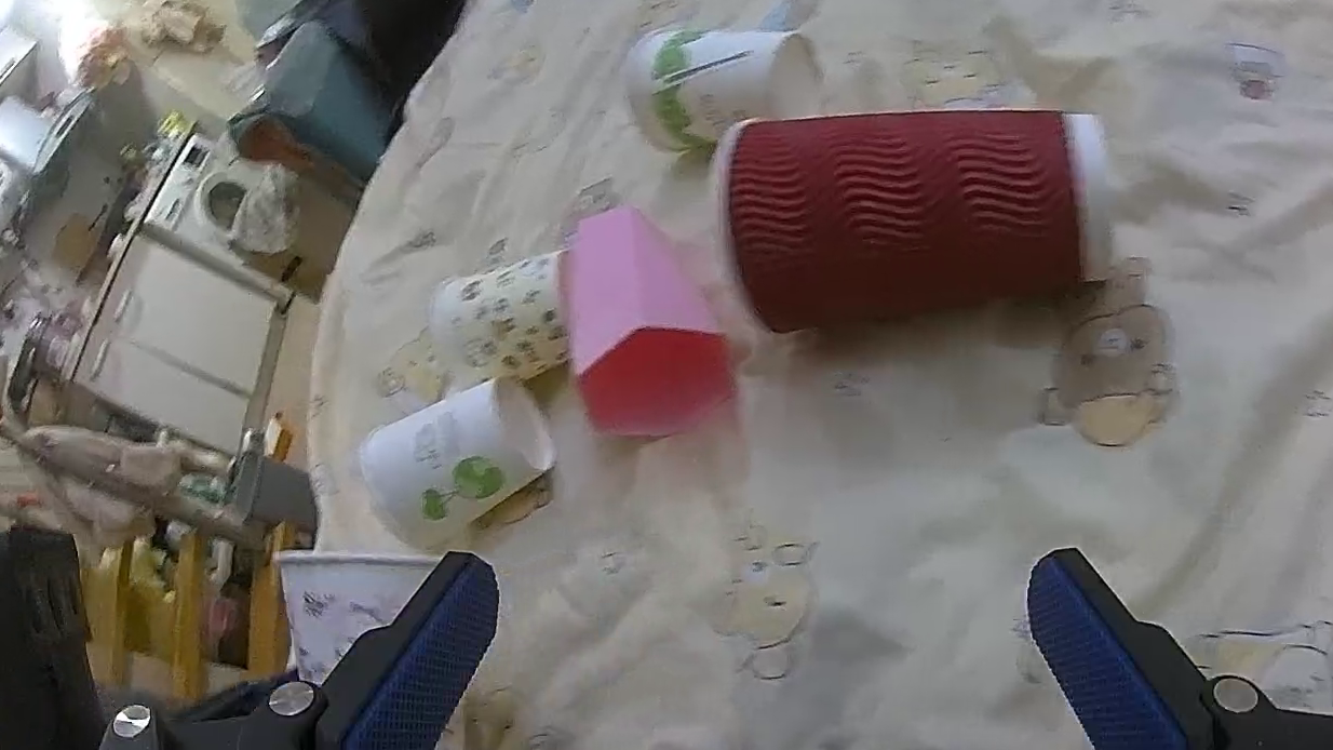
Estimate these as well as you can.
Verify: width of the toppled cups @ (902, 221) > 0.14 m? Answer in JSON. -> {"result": false}
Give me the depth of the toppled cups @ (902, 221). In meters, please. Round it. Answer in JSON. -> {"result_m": 0.20}
